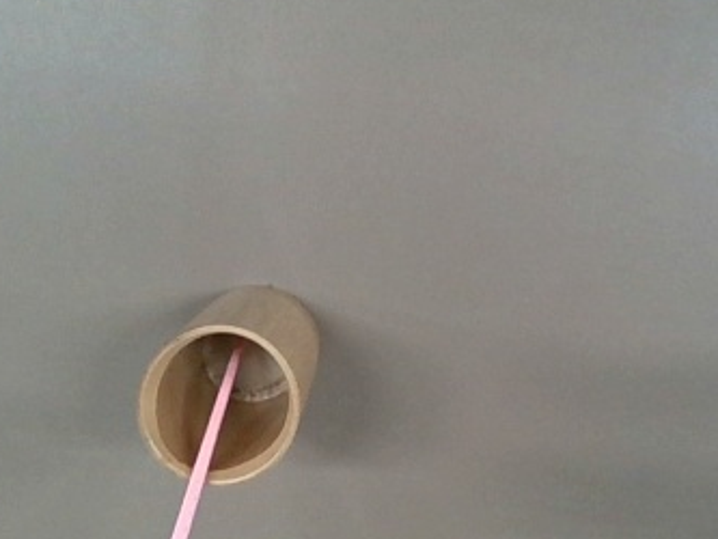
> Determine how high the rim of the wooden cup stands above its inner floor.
roughly 0.117 m
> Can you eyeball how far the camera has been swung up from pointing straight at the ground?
roughly 9 deg
